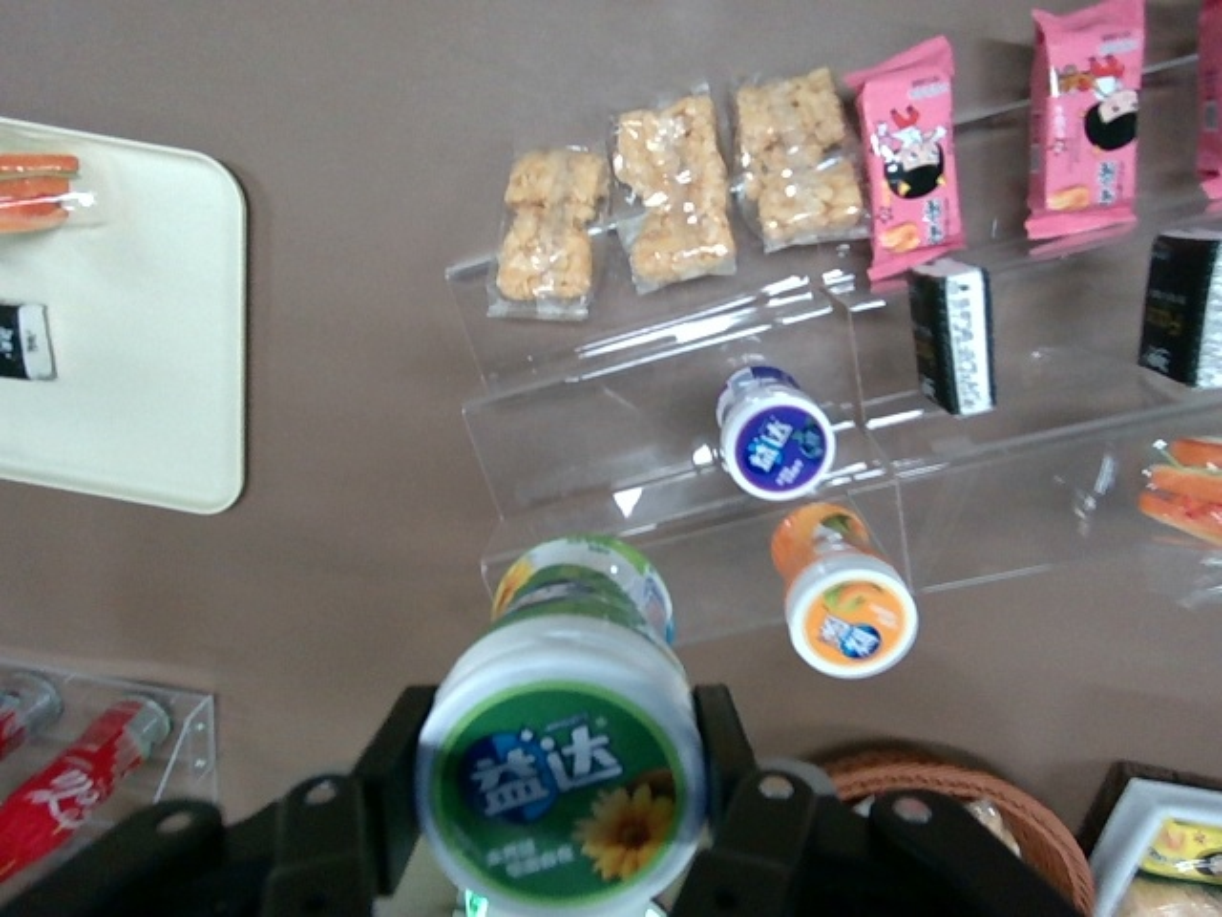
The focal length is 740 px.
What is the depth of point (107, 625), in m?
0.620
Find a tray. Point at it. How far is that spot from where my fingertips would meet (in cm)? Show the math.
Where the fingertips would meet: at (573, 712), depth ≈ 15.5 cm
Tray: at (138, 281), depth ≈ 52.6 cm
Ahead = object depth − fingertip depth = 52.6 − 15.5 = 37.1 cm
Right of the fingertips ≈ -33.8 cm
Down from the fingertips ≈ -18.2 cm
Total distance = √(ahead² + right² + down²) = √(37.1² + (-33.8)² + (-18.2)²) = 53.4 cm
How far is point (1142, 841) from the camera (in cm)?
55.7
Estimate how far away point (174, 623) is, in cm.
61.5
